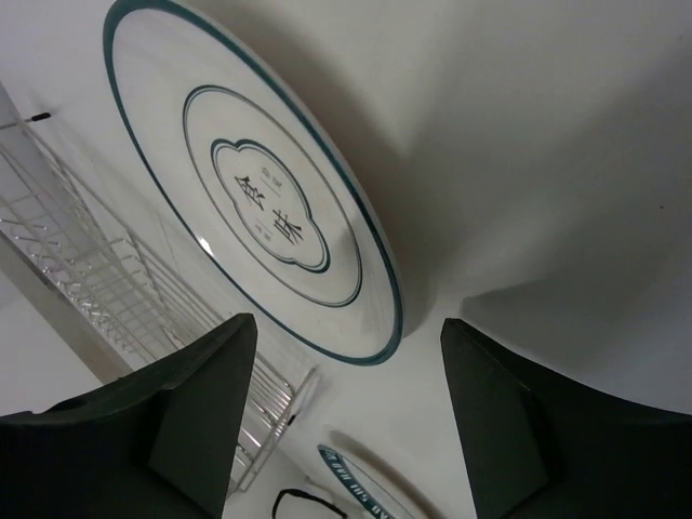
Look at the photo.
[request] The spot at pixel (x=469, y=105) — depth? Roughly is fine.
[reply] 10 cm.
[request] What's the camera depth reading for the spot at pixel (x=175, y=435)? Roughly is fine.
[reply] 8 cm.
[request] Compared with the spot at pixel (x=454, y=103), is the spot at pixel (x=503, y=258) farther from the camera? Return a boolean.
[reply] True
[request] Give the 3D distance separating the spot at pixel (x=194, y=270) and the spot at pixel (x=454, y=103). Roughly is fine.
[reply] 35 cm.
[request] The spot at pixel (x=333, y=36) is how far from the camera? Roughly is fine.
[reply] 11 cm.
